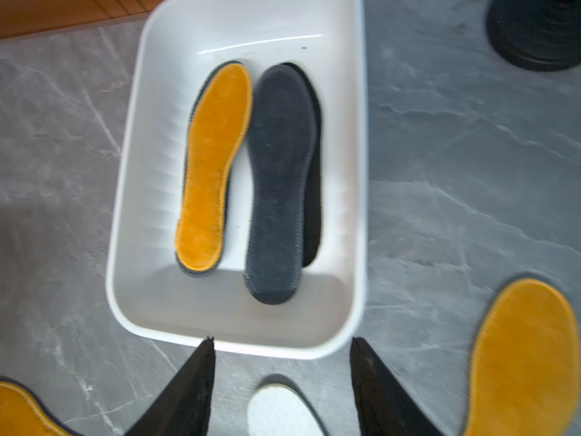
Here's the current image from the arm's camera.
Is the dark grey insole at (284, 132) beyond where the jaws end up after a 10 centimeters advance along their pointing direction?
Yes.
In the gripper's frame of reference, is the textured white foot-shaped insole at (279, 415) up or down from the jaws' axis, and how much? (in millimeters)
Down by 202 millimeters.
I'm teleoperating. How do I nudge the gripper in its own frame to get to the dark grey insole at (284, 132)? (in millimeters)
Left by 1 millimeter; up by 40 millimeters; forward by 232 millimeters.
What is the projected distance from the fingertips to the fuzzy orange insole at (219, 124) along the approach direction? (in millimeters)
242 millimeters.
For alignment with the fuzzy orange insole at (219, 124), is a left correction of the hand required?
Yes.
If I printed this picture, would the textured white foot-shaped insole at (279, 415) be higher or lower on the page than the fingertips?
In the picture, the textured white foot-shaped insole at (279, 415) appears lower than the fingertips.
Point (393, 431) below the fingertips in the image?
Yes.
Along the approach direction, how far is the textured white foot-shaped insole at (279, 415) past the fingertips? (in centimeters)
7.8 centimeters.
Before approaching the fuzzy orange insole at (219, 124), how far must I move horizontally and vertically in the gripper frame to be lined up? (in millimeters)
Left by 79 millimeters; up by 46 millimeters.
